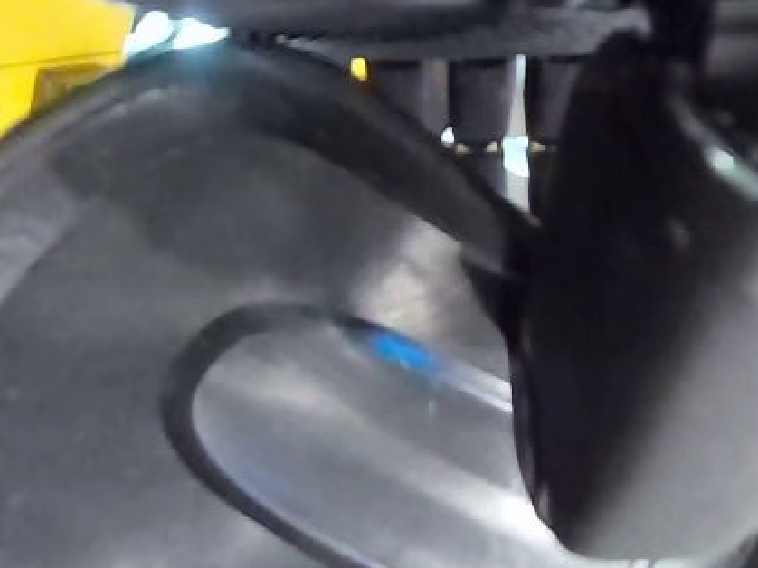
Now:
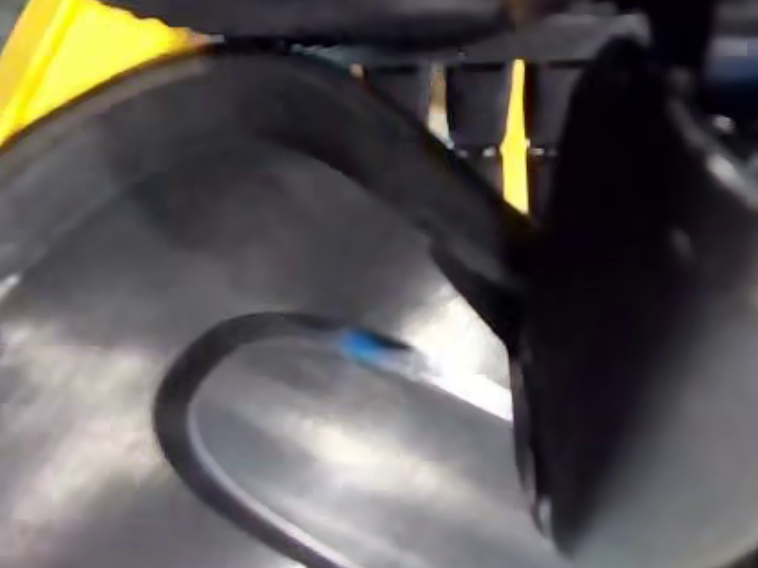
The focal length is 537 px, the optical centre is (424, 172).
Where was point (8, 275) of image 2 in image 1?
moved
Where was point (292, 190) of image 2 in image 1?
moved
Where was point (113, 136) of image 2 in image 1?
moved
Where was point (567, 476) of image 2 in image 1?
on the gripper
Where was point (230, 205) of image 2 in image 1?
moved
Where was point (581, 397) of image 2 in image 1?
on the gripper
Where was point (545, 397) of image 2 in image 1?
on the gripper
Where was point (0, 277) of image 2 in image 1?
moved
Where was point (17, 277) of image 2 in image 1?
moved
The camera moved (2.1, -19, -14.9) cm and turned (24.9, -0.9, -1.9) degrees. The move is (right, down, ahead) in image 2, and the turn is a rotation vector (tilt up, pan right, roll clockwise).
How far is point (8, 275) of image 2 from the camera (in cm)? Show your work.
In image 1: it moved, so can't triangulate
Estimated depth ≈ 8.5 cm
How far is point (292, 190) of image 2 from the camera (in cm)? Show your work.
In image 1: it moved, so can't triangulate
Estimated depth ≈ 8.6 cm
